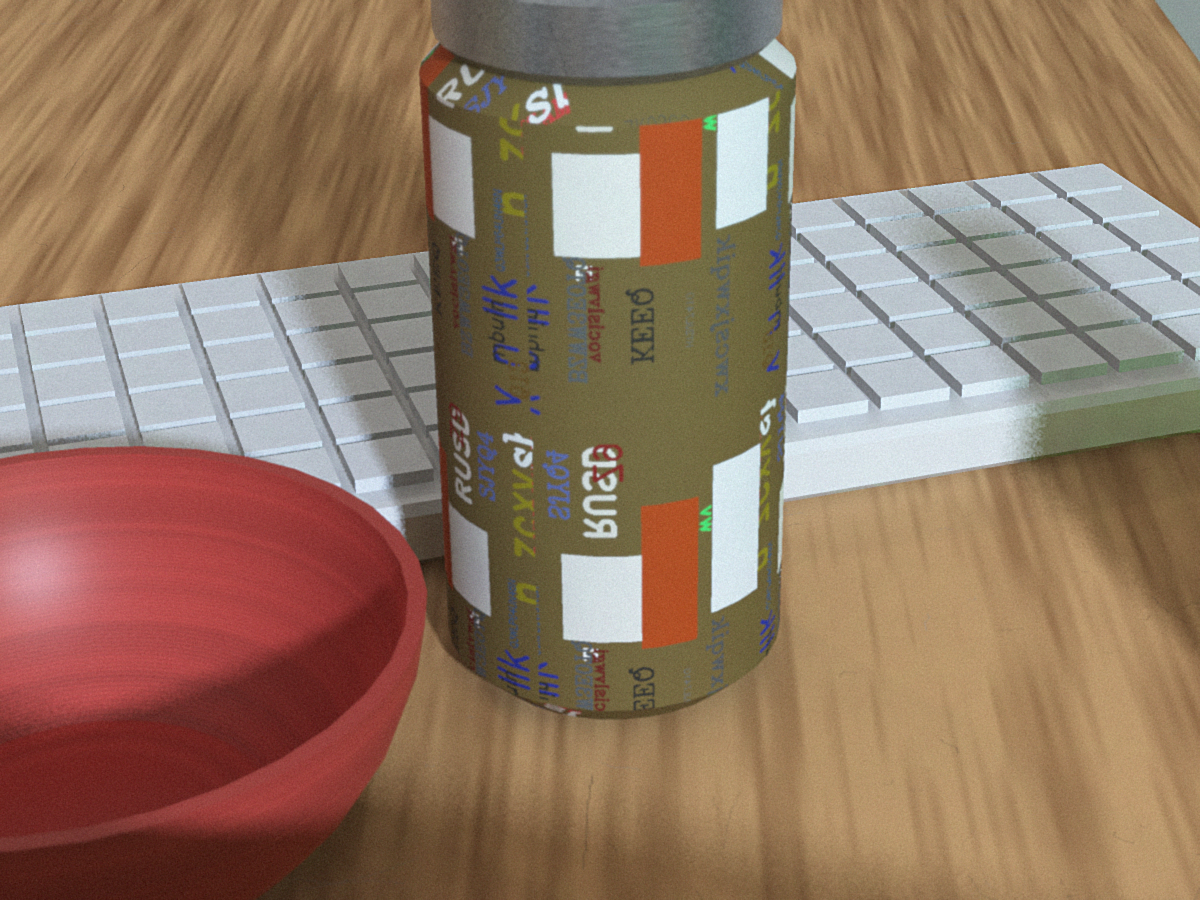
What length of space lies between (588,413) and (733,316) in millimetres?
28

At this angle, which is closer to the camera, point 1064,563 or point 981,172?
point 1064,563

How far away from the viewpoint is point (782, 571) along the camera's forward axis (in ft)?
1.433

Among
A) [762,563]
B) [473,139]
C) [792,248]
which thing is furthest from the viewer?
[792,248]

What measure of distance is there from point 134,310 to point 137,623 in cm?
14.0

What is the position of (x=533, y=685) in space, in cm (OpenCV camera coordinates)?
(-1.2, 4.1, 38.6)

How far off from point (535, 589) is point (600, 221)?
0.228 ft

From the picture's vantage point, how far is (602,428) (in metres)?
0.358

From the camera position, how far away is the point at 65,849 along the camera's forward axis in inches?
11.43

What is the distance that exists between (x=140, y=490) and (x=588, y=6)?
0.125 meters

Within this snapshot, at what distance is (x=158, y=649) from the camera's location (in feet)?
1.277

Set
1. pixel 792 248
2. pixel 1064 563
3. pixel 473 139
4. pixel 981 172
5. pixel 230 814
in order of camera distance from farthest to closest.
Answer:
pixel 981 172 → pixel 792 248 → pixel 1064 563 → pixel 473 139 → pixel 230 814

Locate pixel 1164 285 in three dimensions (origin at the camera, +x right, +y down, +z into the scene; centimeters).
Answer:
(13.3, -3.9, 51.8)

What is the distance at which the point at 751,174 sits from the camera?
1.142 feet

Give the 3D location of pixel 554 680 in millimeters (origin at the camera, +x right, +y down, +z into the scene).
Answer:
(-8, 40, 383)

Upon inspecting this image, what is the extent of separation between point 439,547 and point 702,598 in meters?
0.079

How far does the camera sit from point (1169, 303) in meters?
0.509

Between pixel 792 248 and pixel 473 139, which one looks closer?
pixel 473 139

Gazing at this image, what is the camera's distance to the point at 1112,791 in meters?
0.371

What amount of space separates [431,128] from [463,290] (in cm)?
2.7

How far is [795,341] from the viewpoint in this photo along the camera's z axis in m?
0.493

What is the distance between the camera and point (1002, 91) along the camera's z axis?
698 mm
